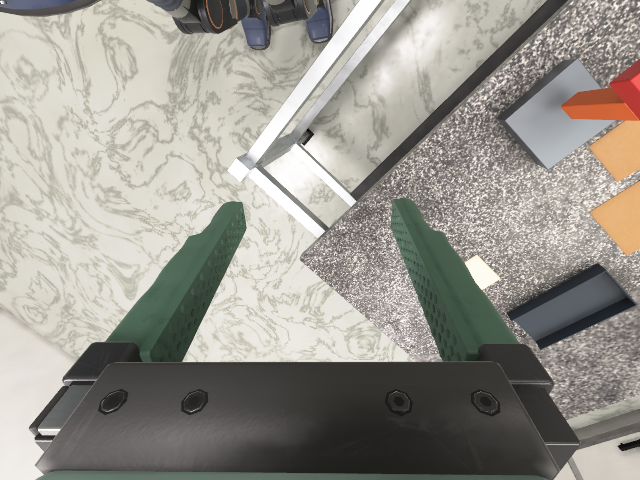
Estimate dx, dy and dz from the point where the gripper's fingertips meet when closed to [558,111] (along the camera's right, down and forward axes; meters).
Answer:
(0.417, -0.210, 0.362)

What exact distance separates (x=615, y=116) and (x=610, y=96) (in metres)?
0.027

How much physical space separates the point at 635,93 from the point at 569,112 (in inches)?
7.39

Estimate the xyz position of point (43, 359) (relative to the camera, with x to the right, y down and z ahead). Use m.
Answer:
(-2.190, 0.946, 2.404)

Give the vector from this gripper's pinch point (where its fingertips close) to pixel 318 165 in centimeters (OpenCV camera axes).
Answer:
(-0.5, -27.6, 101.8)

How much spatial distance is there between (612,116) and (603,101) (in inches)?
0.90

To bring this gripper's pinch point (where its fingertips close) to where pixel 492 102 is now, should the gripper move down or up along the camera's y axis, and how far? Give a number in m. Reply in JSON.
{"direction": "up", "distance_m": 0.250}

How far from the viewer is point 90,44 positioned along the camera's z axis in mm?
1393

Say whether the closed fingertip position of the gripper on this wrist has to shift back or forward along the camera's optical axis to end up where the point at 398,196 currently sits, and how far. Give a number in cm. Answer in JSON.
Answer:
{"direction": "forward", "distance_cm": 53.1}

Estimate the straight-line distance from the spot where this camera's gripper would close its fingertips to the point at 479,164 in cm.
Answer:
59.4

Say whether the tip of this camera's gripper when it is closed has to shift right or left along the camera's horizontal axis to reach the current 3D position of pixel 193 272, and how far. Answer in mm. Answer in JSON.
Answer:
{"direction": "left", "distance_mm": 44}

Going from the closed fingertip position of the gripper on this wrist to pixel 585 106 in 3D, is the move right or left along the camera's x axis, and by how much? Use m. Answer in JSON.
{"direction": "right", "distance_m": 0.380}

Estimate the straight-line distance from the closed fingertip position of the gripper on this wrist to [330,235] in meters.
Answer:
0.609

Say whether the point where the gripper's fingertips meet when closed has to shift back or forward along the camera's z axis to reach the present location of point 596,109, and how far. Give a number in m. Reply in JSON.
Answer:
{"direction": "forward", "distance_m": 0.247}

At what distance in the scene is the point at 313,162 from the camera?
118.4 centimetres

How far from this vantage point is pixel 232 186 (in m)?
1.569

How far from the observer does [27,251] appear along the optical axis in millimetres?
2085

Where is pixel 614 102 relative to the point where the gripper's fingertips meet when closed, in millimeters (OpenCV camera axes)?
(360, -153, 203)

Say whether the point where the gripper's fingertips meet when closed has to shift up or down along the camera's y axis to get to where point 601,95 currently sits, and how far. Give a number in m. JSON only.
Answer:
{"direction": "up", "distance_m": 0.182}

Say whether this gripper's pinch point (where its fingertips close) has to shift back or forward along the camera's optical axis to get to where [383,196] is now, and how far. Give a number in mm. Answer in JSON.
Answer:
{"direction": "forward", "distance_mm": 538}
